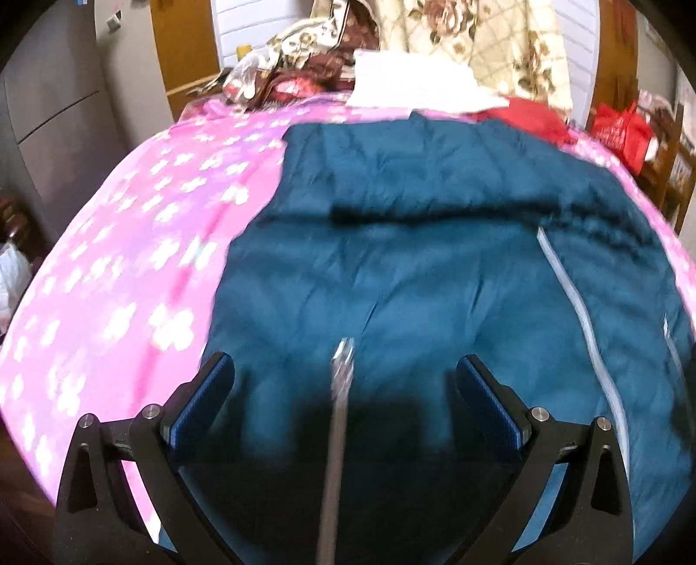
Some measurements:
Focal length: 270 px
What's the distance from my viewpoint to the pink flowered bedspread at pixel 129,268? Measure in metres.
0.23 m
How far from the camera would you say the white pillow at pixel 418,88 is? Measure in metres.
0.54 m
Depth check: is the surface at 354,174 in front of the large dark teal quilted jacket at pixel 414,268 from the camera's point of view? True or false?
false
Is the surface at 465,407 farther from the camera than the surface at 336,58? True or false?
false
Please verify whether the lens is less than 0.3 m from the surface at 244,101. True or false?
false
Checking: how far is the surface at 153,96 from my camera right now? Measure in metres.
0.85 m
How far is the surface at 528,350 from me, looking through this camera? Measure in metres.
0.13 m
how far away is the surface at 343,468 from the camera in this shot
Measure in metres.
0.10 m
